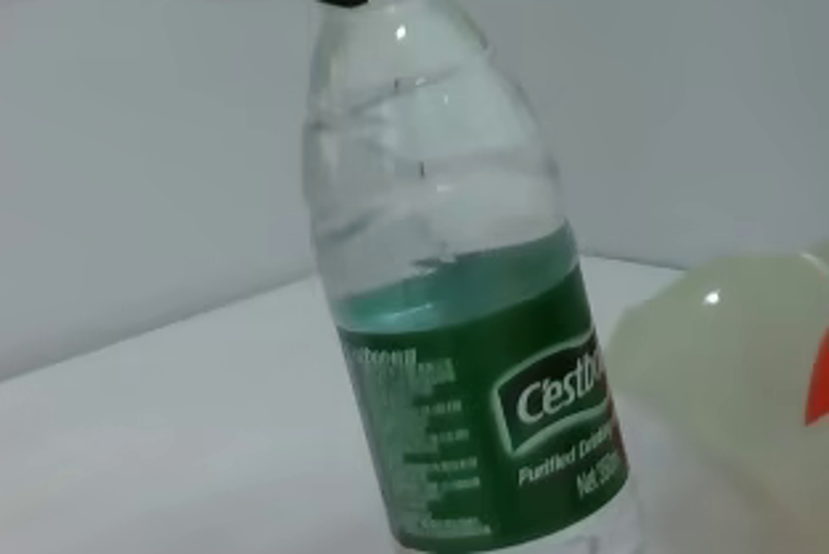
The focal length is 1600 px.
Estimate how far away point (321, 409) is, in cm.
71.5
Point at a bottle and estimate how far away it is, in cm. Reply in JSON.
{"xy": [446, 258], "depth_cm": 36.9}
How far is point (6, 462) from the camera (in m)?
0.723
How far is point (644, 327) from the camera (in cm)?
57.3
